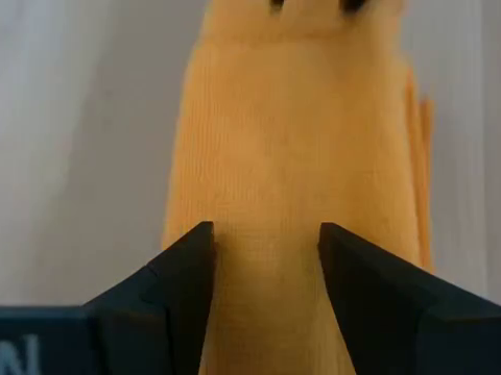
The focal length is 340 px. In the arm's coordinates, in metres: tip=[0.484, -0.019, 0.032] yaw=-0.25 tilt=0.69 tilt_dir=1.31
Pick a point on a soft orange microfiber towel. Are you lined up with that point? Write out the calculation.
Soft orange microfiber towel: pixel (303, 147)
Going straight down, the gripper lands at: (260, 245)
Error right in the image ≈ 0.015 m
Error up in the image ≈ 0.034 m
Image right, in the arm's axes = (cos(yaw), sin(yaw)) = (cos(-0.25), sin(-0.25)) = (0.969, -0.247)
Image up, in the arm's axes = (-sin(yaw), cos(yaw)) = (0.247, 0.969)
Move = error right × image right + error up × image up = 0.015 × (0.969, -0.247) + 0.034 × (0.247, 0.969) = (0.023, 0.029) m
Goal = tip + move = (0.484, -0.019) + (0.023, 0.029) = (0.507, 0.010) m
Length of the move = √(0.023² + 0.029²) = 0.037 m
Lined up (within 0.02 m)? 0.037 ≥ 0.02, so no
